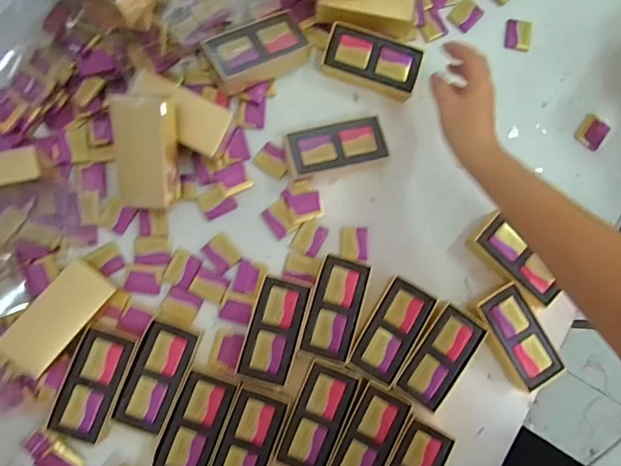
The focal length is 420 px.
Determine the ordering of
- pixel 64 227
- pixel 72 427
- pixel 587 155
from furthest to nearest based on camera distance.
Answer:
pixel 587 155 > pixel 64 227 > pixel 72 427

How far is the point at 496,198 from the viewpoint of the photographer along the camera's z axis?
1.298 ft

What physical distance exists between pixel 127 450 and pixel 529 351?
1.520ft

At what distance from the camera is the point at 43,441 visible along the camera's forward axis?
44.0 centimetres

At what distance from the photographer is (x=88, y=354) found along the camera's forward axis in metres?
0.441

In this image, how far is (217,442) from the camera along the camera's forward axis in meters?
0.434

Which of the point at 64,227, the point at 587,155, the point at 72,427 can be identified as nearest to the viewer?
the point at 72,427

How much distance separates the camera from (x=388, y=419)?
1.462 ft

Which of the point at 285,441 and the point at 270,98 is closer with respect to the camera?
the point at 285,441

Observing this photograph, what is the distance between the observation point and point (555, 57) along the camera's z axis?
1.809 ft

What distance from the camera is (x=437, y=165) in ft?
1.682

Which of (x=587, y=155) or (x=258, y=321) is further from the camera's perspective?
(x=587, y=155)

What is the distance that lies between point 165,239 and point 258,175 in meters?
0.132

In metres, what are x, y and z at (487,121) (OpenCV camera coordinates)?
(0.168, -0.105, 0.396)

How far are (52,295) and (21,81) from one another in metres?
0.235

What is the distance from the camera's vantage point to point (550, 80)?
551 millimetres

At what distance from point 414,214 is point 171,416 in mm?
361

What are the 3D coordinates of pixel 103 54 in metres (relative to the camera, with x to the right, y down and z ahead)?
(-0.237, -0.204, 0.489)

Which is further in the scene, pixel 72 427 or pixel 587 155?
pixel 587 155

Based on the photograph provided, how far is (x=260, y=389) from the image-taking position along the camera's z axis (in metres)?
0.443

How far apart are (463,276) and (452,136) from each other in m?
0.182

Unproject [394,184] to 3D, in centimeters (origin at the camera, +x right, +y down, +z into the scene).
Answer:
(10.5, -6.0, 51.9)

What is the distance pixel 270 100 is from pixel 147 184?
178 mm
